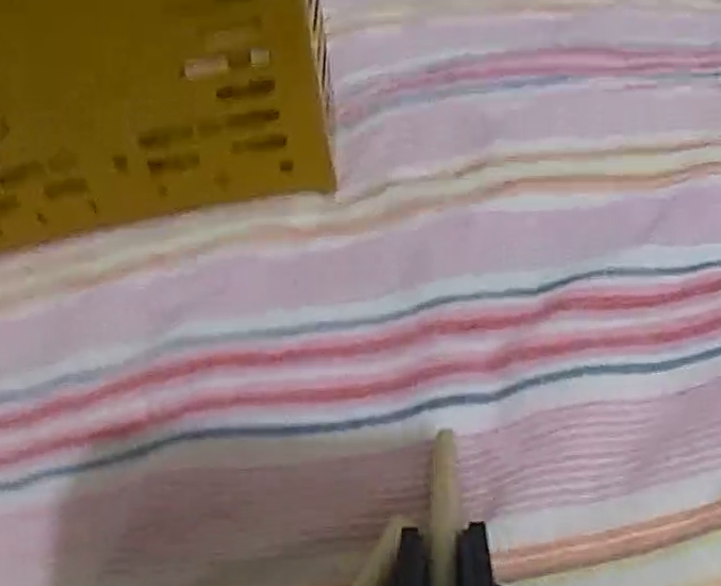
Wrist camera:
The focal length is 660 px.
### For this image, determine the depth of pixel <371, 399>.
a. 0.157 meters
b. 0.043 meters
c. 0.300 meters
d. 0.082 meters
a.

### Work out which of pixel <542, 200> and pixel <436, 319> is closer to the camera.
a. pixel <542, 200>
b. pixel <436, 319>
b.

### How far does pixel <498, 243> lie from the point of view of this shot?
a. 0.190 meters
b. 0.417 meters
a.

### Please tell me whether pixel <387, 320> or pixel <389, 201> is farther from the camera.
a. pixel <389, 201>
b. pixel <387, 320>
a.

